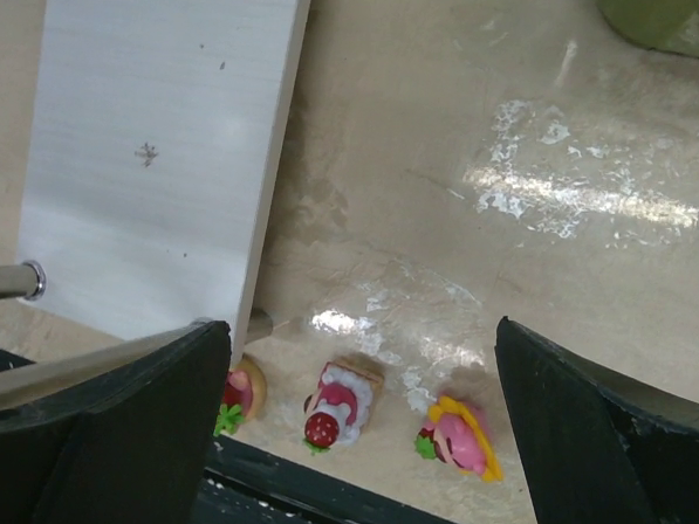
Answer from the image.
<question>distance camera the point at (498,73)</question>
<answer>299 millimetres</answer>
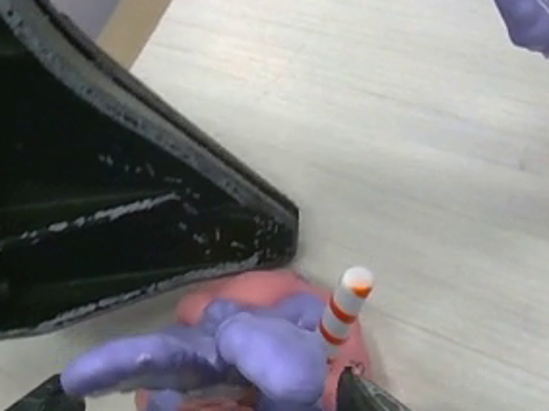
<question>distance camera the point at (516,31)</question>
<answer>129 millimetres</answer>
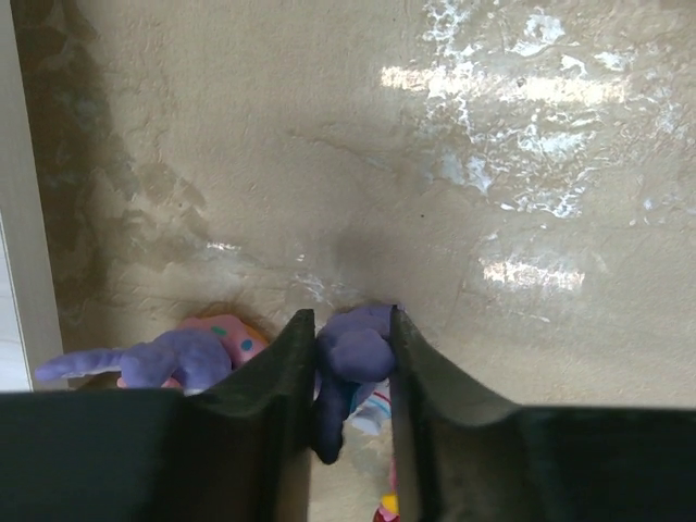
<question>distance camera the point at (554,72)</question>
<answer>151 millimetres</answer>
